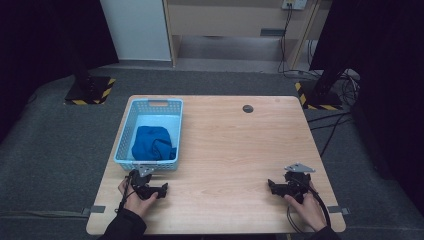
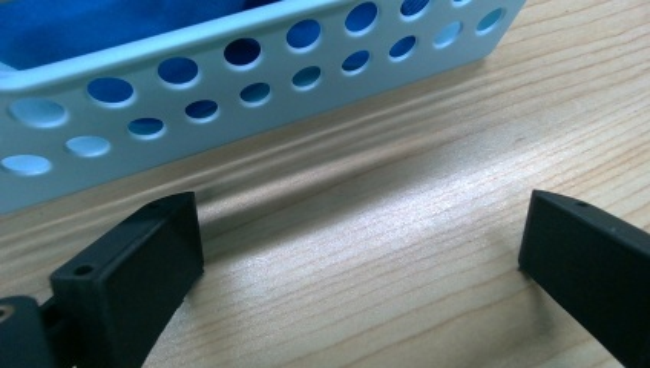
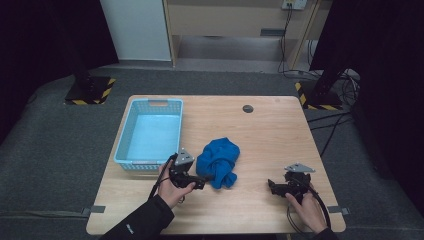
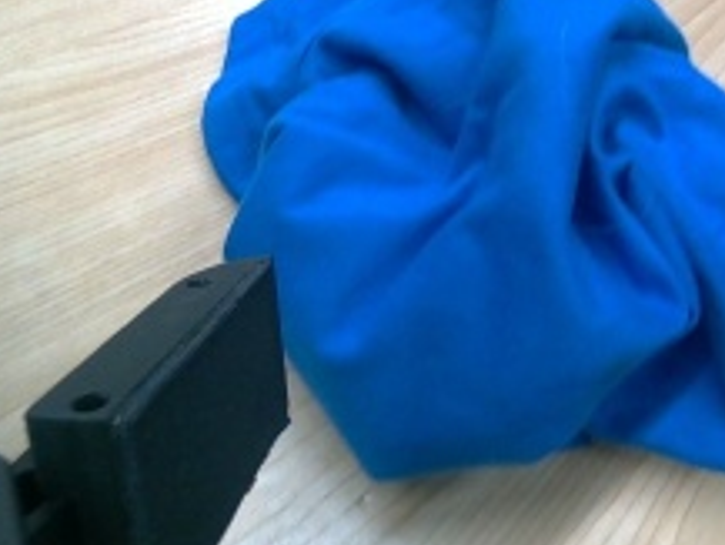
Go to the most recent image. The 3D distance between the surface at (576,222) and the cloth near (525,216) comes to 1.7 cm.
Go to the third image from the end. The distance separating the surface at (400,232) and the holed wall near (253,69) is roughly 6.1 cm.
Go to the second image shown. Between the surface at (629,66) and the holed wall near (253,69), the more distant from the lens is the surface at (629,66).
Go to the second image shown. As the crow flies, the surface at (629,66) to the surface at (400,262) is 11.8 cm.
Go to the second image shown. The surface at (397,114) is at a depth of 11.7 cm.
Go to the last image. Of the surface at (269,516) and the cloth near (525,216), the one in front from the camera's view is the cloth near (525,216).
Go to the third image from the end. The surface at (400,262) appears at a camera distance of 9.6 cm.
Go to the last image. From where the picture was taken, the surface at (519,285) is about 12.2 cm away.
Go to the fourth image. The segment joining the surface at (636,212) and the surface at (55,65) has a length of 18.7 cm.
